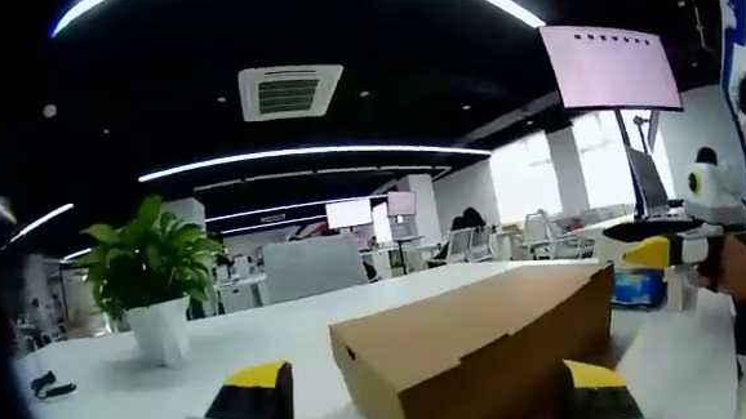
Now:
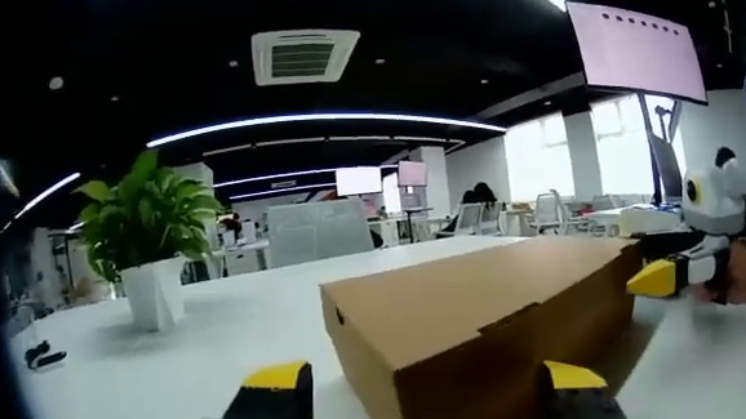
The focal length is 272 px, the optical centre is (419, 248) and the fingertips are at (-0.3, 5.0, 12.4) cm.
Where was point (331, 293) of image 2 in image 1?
[339, 332]
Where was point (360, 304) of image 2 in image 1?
[366, 339]
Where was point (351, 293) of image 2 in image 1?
[358, 330]
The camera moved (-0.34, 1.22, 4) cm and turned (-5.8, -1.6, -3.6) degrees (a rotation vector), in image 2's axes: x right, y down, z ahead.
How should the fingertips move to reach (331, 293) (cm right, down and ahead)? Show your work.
In image 1: (339, 332)
Lens distortion: too large to triangulate
Depth: about 18.8 cm
Right of the camera: about -6.4 cm
Down from the camera: about 3.2 cm
From the fingertips = (right, down, depth) - fingertips = (-6.4, 3.2, 18.8) - (-0.3, 5.0, 12.4) = (-6.1, -1.8, 6.4) cm
Between the fingers? no
